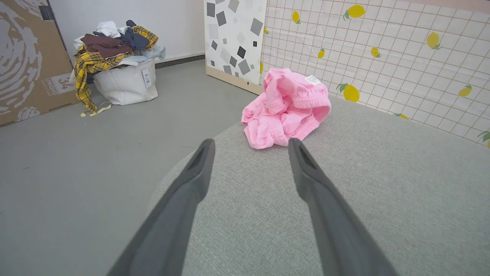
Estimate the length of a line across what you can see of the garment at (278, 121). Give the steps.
Actual span ≈ 13.0 cm
Edges: (262, 148), (306, 79)
Apparent span = √((306 - 262)² + (148 - 79)²) = 82 px
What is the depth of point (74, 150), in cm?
82.7
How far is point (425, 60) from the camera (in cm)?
70.9
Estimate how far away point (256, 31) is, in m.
1.118
